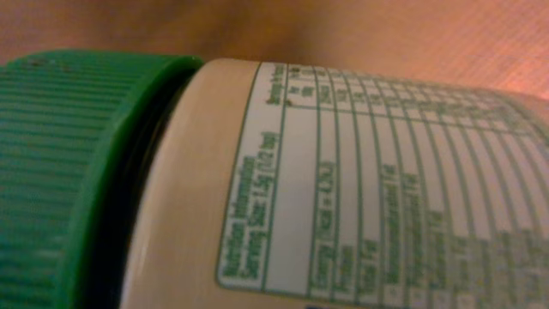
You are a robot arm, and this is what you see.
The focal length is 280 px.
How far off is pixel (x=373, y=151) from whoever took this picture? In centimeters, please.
6.2 cm.
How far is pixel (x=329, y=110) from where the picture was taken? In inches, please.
2.6 in.
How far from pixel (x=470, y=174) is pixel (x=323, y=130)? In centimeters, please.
3.4 cm.
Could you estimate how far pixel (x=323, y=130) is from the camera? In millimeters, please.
64 mm.
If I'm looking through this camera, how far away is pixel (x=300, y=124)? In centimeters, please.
6.4 cm.
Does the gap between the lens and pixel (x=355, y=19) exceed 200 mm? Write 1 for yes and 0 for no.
0
